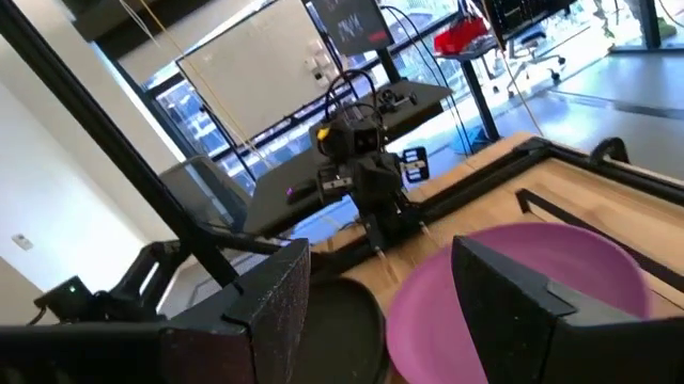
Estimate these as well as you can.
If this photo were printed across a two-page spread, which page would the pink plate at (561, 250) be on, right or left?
right
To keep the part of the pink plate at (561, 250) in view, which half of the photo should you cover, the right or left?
left
